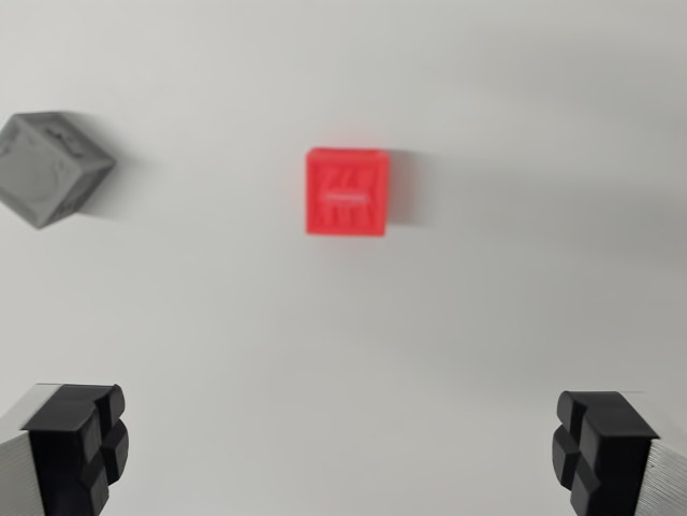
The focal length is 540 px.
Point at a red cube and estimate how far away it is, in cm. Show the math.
Location: (347, 177)
Endpoints: (307, 191), (387, 193)
Size in the image = √((387 - 307)² + (193 - 191)²) = 80 px
Actual size ≈ 5.2 cm
Depth = focal length · actual size / size in the image = 540 · 5.2 / 80 = 35.1 cm
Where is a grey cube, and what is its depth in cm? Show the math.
Location: (54, 166)
Endpoints: (11, 207), (74, 127)
Size in the image = √((74 - 11)² + (207 - 127)²) = 102 px
Actual size ≈ 7.2 cm
Depth = focal length · actual size / size in the image = 540 · 7.2 / 102 = 38.1 cm
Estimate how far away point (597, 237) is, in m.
0.418
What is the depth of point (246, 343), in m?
0.443
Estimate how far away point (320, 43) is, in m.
0.382
